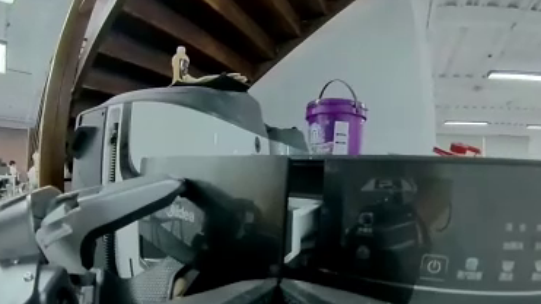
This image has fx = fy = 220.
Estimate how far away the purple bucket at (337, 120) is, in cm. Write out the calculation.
Real size ≈ 15.2 cm
Edge pixels: (306, 116), (365, 116)
Apparent size = 365 − 306 = 59 px
Distance from the camera = focal length × real size / apparent size = 220 × 15.2 / 59 = 56.7 cm
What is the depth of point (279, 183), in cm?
11.8
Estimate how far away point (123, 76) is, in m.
1.256
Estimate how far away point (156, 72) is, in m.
1.300
